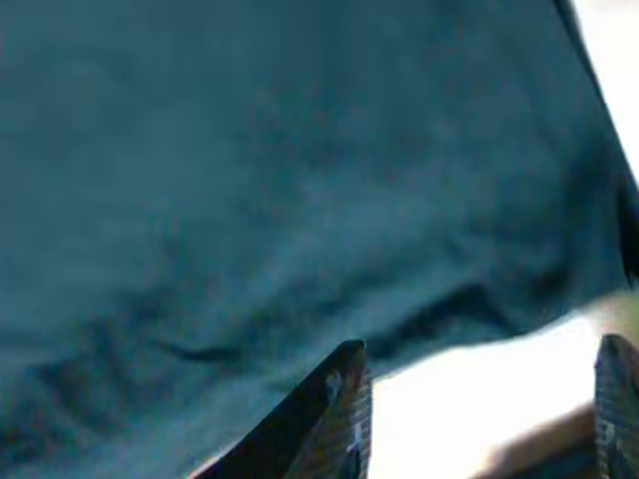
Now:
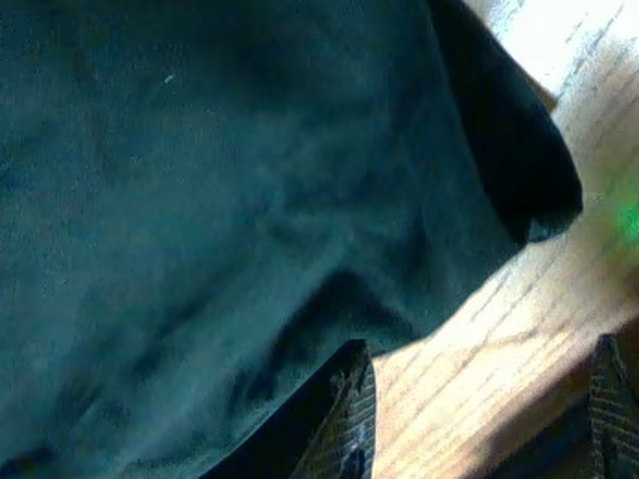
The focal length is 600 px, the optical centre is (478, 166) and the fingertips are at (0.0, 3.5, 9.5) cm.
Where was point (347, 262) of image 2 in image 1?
[483, 277]
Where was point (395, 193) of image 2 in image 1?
[545, 240]
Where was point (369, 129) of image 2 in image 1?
[547, 196]
